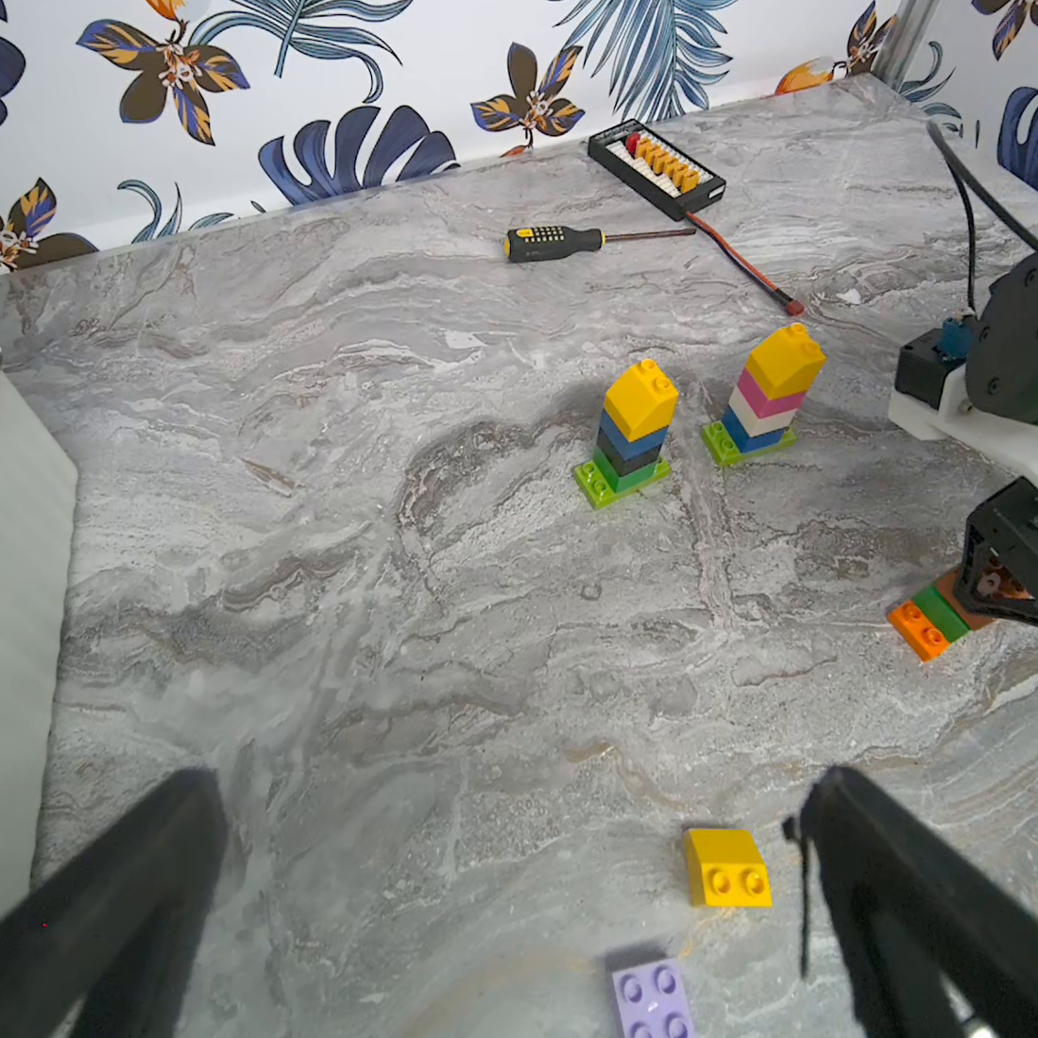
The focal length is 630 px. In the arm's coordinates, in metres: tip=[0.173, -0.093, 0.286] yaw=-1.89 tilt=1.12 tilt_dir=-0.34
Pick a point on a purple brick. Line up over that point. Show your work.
Purple brick: pixel (647, 988)
Where the gripper would land: (499, 918)
Gap right in the picture ≈ 0.066 m
Gap up in the picture ≈ -0.025 m
Picture right, in the arm's axes = (cos(yaw), sin(yaw)) = (cos(-1.89), sin(-1.89)) = (-0.314, -0.949)
Picture up, in the arm's axes = (-sin(yaw), cos(yaw)) = (0.949, -0.314)
Move = gap right · picture right + gap up · picture up = 0.066 · (-0.314, -0.949) + (-0.025) · (0.949, -0.314) = (-0.044, -0.055) m
New position = tip + move = (0.173, -0.093) + (-0.044, -0.055) = (0.129, -0.148) m
Length of the move = √((-0.044)² + (-0.055)²) = 0.070 m
Lined up to begin with (within 0.02 m)? 0.070 ≥ 0.02, so no
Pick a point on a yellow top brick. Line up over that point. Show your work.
Yellow top brick: pixel (640, 398)
Where the gripper would land: (499, 918)
Gap right in the picture ≈ 0.083 m
Gap up in the picture ≈ 0.245 m
Picture right, in the arm's axes = (cos(yaw), sin(yaw)) = (cos(-1.89), sin(-1.89)) = (-0.314, -0.949)
Picture up, in the arm's axes = (-sin(yaw), cos(yaw)) = (0.949, -0.314)
Move = gap right · picture right + gap up · picture up = 0.083 · (-0.314, -0.949) + 0.245 · (0.949, -0.314) = (0.206, -0.156) m
New position = tip + move = (0.173, -0.093) + (0.206, -0.156) = (0.379, -0.249) m
Length of the move = √(0.206² + (-0.156)²) = 0.258 m
Lined up to begin with (within 0.02 m)? 0.258 ≥ 0.02, so no
